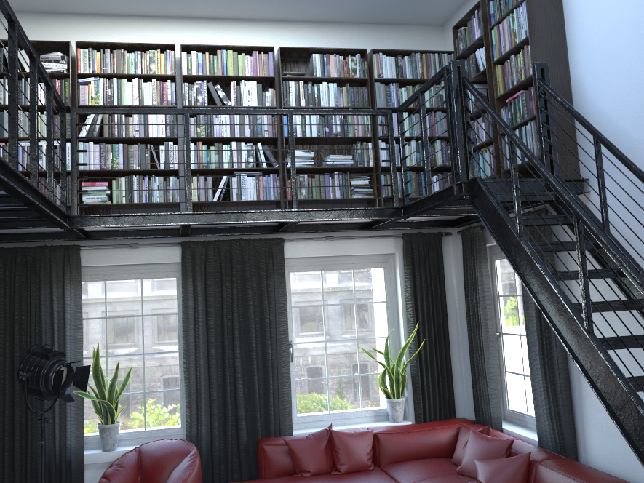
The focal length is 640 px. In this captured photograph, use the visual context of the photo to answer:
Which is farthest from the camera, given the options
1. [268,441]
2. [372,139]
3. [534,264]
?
[372,139]

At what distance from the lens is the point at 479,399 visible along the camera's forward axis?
5.93 m

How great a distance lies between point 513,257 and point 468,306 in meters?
2.31

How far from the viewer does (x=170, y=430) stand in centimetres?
578

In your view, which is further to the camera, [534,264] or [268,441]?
[268,441]

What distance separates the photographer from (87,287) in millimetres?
5768

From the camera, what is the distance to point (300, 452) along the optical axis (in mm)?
5345

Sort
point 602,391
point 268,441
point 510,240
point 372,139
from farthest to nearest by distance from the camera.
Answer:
point 372,139
point 268,441
point 510,240
point 602,391

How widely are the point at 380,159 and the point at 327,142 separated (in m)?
0.53

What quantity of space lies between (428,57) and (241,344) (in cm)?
329

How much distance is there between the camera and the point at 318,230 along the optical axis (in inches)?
239

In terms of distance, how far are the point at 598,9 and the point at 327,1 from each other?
251 centimetres

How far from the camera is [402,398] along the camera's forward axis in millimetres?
6099

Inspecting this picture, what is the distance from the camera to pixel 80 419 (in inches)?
214

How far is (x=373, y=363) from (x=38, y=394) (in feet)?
9.90

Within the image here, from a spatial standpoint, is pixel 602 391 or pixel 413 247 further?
pixel 413 247

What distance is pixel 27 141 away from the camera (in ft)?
17.6

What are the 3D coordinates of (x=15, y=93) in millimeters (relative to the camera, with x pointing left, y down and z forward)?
(1569, -758, 3244)

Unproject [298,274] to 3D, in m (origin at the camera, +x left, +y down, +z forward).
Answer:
(0.23, 0.32, 6.21)

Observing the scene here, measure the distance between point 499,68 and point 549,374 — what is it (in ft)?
7.73

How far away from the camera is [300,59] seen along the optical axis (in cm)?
626

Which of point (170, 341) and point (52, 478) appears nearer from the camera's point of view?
point (52, 478)

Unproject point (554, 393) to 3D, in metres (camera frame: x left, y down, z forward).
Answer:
(-1.69, 1.10, 4.75)
